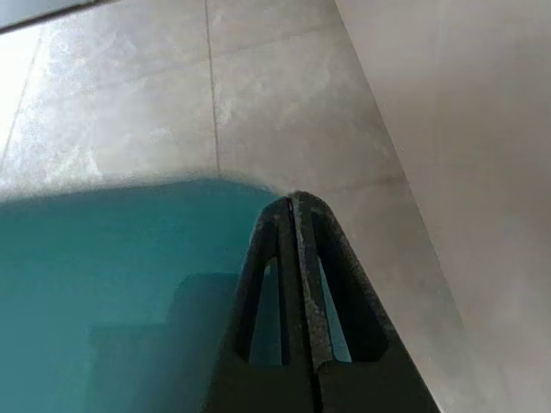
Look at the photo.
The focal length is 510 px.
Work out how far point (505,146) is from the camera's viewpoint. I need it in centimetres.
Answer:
50
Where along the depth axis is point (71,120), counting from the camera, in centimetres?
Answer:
137
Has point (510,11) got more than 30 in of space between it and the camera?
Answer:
No
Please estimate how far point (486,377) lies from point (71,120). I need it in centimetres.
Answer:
118
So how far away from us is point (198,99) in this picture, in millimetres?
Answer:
1315
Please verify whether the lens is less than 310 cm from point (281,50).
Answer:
Yes
